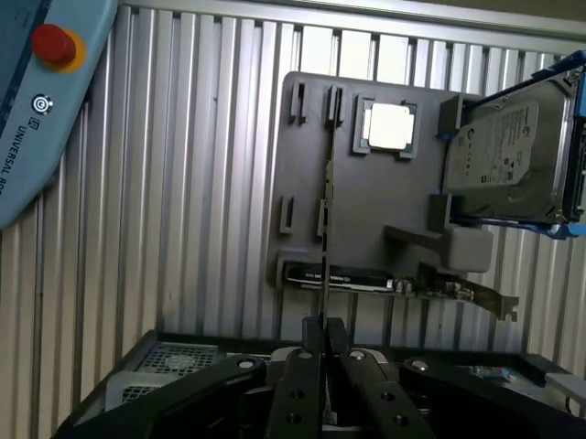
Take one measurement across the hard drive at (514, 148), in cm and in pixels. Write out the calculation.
Physical size ≈ 10.5 cm
Opposite edges: (512, 221), (517, 86)
Size in the image = sqrt((517 - 512)^2 + (221 - 86)^2) = 135 px
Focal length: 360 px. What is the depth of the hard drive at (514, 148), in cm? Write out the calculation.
Distance from the camera = focal length * physical size / size in the image = 360 * 10.5 / 135 = 28.0 cm
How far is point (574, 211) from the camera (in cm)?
22.4
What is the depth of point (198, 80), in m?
0.35
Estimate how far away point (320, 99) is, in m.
0.36
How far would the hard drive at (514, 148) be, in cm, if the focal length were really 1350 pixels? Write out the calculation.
Distance from the camera = focal length * physical size / size in the image = 1350 * 10.5 / 135 = 105.0 cm
